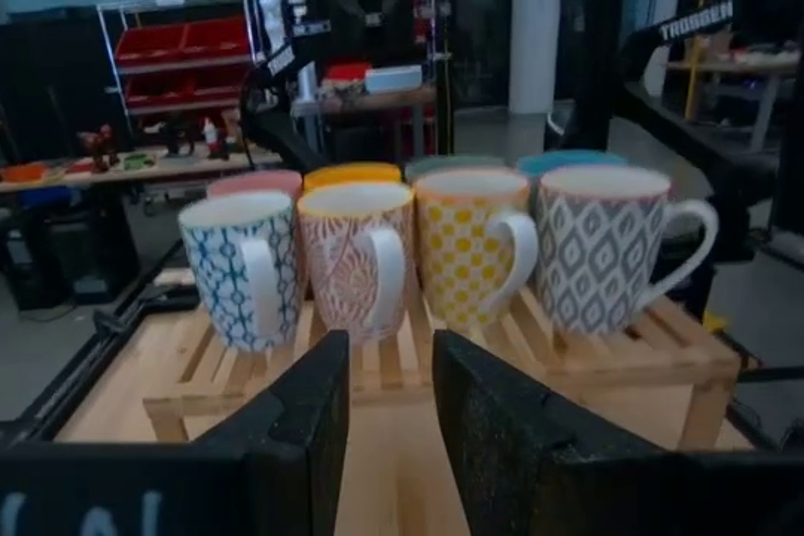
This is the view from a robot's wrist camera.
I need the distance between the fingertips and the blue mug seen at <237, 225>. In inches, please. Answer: 9.2
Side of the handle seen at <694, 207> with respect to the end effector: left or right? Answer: right
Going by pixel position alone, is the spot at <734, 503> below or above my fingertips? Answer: below
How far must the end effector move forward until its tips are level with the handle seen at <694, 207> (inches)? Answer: 7.9
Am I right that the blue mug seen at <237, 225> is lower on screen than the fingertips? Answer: no
